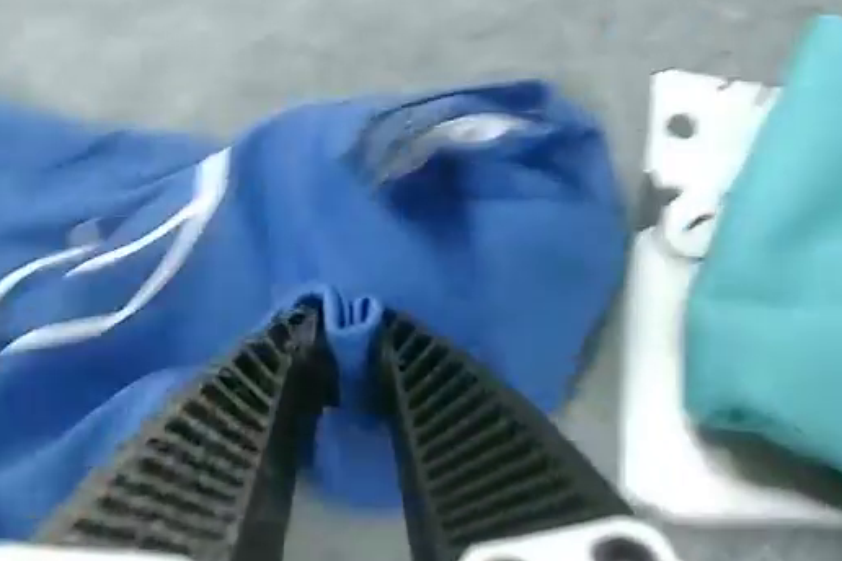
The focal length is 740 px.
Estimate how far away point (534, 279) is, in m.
0.230
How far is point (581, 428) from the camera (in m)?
0.253
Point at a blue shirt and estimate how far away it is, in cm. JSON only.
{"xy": [467, 224], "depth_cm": 22.7}
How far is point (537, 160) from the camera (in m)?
0.236
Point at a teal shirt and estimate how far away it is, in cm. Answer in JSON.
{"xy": [810, 282], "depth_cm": 22.0}
